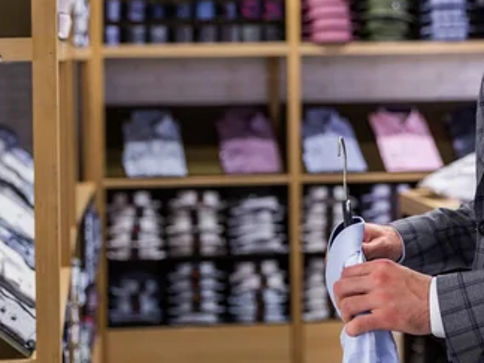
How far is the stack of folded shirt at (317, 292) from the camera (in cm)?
547.7
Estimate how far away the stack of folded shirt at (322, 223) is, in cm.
546.1
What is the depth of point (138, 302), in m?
5.40
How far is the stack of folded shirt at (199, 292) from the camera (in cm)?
541.0
